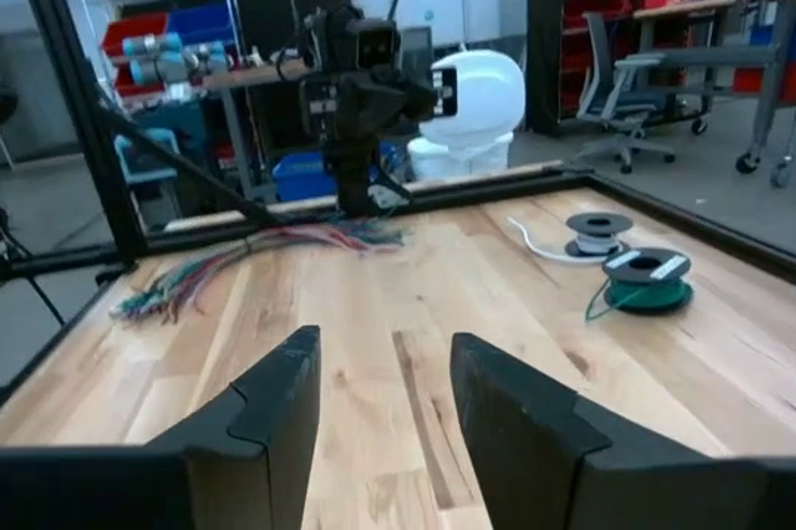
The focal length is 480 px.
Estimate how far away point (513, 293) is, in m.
0.481
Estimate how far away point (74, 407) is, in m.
0.417
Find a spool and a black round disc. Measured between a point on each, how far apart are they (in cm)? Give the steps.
Spool: at (644, 289), depth: about 40.0 cm
Black round disc: at (596, 223), depth: about 53.9 cm
Gap in the image plane: about 7.6 cm
Depth gap = 53.9 - 40.0 = 13.9 cm
Straight-line distance = sqrt(gap in the image plane^2 + depth gap^2) = sqrt(7.6^2 + 13.9^2) = 15.8 cm
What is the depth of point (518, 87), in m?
1.929
